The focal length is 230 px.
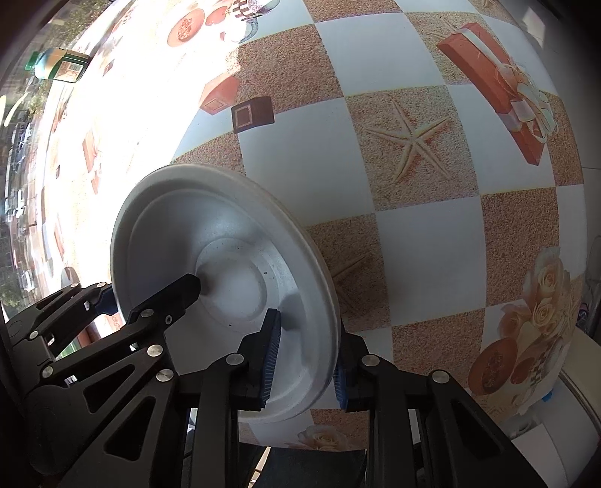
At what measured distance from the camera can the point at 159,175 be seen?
101 millimetres

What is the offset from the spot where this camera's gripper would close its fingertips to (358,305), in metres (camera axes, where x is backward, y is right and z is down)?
(-0.114, 0.061, 0.017)

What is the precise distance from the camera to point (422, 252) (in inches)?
8.47

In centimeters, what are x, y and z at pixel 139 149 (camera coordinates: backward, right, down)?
(-26.1, -24.3, -16.0)

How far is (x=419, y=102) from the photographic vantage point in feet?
0.588

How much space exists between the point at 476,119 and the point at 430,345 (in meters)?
0.263

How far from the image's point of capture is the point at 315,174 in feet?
0.730

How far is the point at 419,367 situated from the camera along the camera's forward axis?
242 mm

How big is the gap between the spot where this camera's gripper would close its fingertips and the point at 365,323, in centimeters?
14.1

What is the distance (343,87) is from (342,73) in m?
0.020

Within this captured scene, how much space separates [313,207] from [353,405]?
19.3 cm

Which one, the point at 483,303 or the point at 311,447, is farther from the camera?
the point at 311,447

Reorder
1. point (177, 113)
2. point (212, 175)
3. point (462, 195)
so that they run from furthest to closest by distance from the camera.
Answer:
point (177, 113) → point (462, 195) → point (212, 175)

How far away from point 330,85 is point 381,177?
11.4 centimetres

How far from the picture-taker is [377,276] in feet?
0.761

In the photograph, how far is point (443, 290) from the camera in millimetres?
216

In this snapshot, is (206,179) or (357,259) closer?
(206,179)

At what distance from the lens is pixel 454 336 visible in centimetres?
22.3

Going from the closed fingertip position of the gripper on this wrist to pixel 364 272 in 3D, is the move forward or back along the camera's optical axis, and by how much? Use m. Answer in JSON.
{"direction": "forward", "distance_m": 0.105}

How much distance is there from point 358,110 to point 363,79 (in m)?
0.041

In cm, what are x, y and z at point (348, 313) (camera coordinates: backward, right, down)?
(-24.7, 5.2, 6.3)

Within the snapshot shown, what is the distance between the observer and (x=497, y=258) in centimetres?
18.9

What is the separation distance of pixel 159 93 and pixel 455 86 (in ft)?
1.290

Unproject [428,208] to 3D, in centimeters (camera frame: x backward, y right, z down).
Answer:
(-20.4, 12.6, -4.8)

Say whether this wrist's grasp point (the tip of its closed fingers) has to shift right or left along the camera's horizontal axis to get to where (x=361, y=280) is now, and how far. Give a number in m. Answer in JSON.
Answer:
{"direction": "right", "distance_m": 0.061}

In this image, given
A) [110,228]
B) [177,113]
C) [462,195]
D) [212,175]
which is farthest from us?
[110,228]
